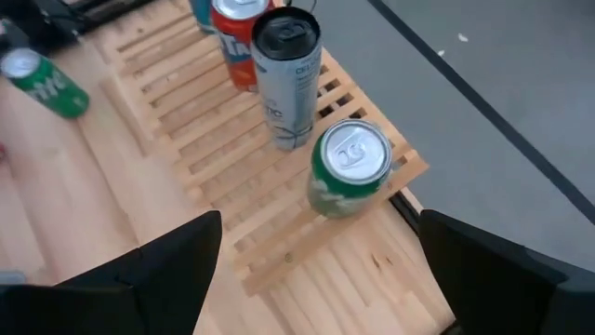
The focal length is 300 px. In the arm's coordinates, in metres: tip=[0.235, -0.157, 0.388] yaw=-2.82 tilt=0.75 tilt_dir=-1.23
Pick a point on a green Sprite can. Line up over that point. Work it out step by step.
Green Sprite can: at (351, 154)
Where the gripper would land: (307, 279)
Error right in the image ≈ 0.025 m
Error up in the image ≈ 0.062 m
Image right, in the arm's axes = (cos(yaw), sin(yaw)) = (cos(-2.82), sin(-2.82)) = (-0.949, -0.316)
Image up, in the arm's axes = (-sin(yaw), cos(yaw)) = (0.316, -0.949)
Move = error right × image right + error up × image up = 0.025 × (-0.949, -0.316) + 0.062 × (0.316, -0.949) = (-0.004, -0.067) m
Goal = tip + move = (0.235, -0.157) + (-0.004, -0.067) = (0.231, -0.224) m
Length of the move = √((-0.004)² + (-0.067)²) = 0.067 m
Lined up to begin with (within 0.02 m)? 0.067 ≥ 0.02, so no
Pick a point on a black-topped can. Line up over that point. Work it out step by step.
Black-topped can: at (285, 46)
Where the gripper would land: (307, 279)
Error right in the image ≈ -0.019 m
Error up in the image ≈ 0.148 m
Image right, in the arm's axes = (cos(yaw), sin(yaw)) = (cos(-2.82), sin(-2.82)) = (-0.949, -0.316)
Image up, in the arm's axes = (-sin(yaw), cos(yaw)) = (0.316, -0.949)
Move = error right × image right + error up × image up = -0.019 × (-0.949, -0.316) + 0.148 × (0.316, -0.949) = (0.065, -0.134) m
Goal = tip + move = (0.235, -0.157) + (0.065, -0.134) = (0.300, -0.291) m
Length of the move = √(0.065² + (-0.134)²) = 0.149 m
Lined up to begin with (within 0.02 m)? 0.149 ≥ 0.02, so no
